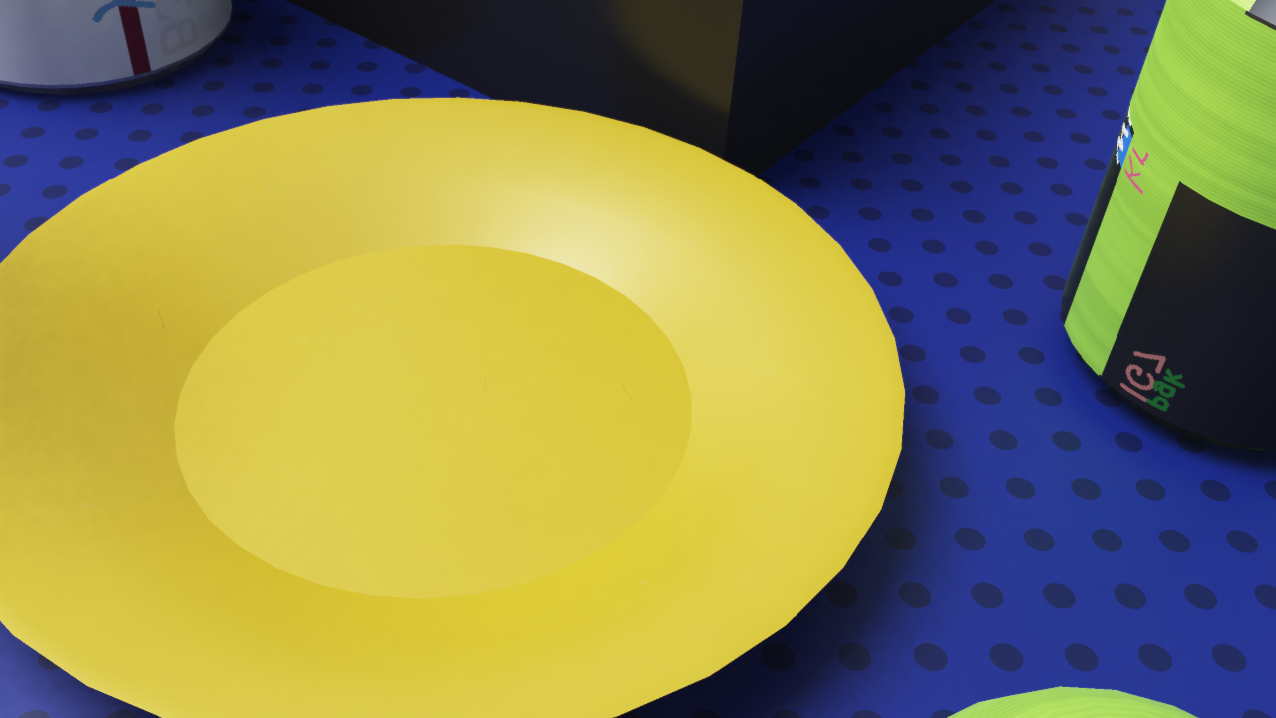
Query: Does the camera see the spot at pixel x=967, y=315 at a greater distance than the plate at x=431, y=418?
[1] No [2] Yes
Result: 2
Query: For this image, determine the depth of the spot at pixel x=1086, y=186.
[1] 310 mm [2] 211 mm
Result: 1
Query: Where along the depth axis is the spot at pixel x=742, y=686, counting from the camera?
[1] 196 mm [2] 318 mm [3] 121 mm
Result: 1
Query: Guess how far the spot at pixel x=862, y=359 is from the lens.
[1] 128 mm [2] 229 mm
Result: 2
